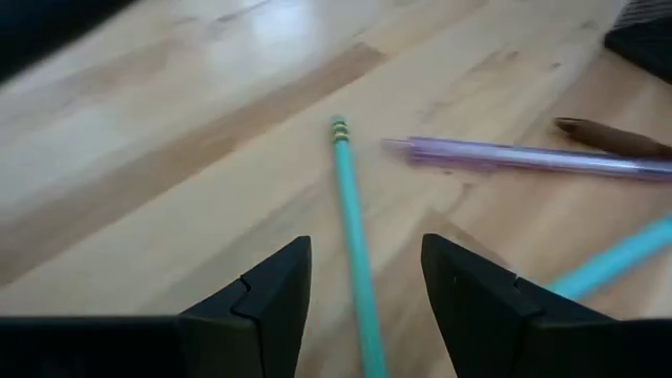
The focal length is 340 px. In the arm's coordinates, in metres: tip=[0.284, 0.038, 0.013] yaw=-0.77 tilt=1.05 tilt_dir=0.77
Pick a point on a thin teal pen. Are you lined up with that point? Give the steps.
Thin teal pen: at (352, 236)
Where the gripper would land if lowered vertically: (361, 286)
Error right in the picture ≈ -0.003 m
Error up in the picture ≈ 0.021 m
Picture right, in the arm's axes = (cos(yaw), sin(yaw)) = (cos(-0.77), sin(-0.77)) = (0.718, -0.696)
Picture up, in the arm's axes = (-sin(yaw), cos(yaw)) = (0.696, 0.718)
Move = error right × picture right + error up × picture up = -0.003 × (0.718, -0.696) + 0.021 × (0.696, 0.718) = (0.012, 0.017) m
New position = tip + move = (0.284, 0.038) + (0.012, 0.017) = (0.296, 0.055) m
Distance to move = √(0.012² + 0.017²) = 0.021 m
Lined up (within 0.02 m)? 0.021 ≥ 0.02, so no
